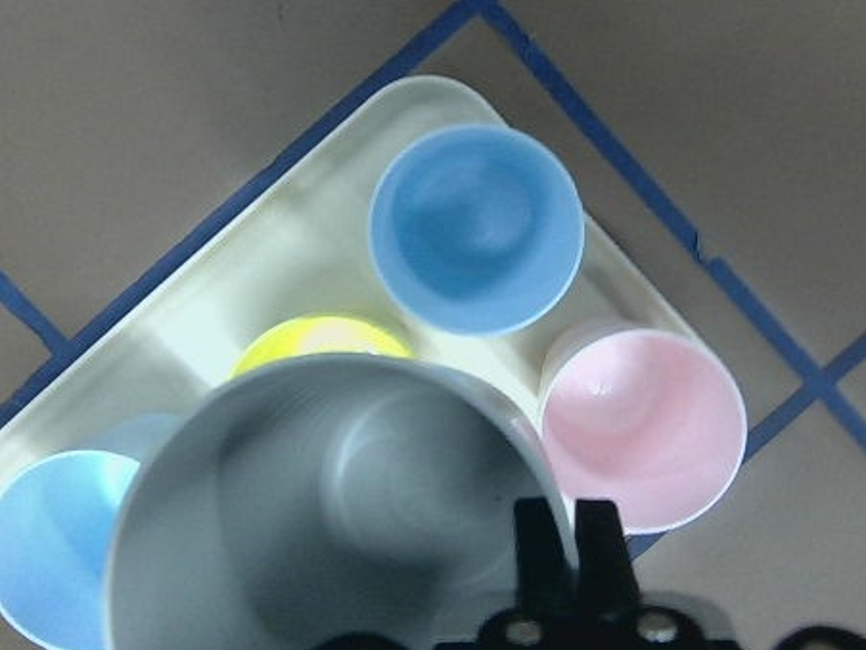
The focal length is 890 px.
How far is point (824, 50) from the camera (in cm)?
38.7
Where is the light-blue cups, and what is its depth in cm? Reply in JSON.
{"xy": [52, 549], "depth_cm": 31.7}
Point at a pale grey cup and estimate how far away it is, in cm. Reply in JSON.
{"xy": [320, 541], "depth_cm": 20.9}
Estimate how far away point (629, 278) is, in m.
0.383
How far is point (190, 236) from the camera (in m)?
0.378
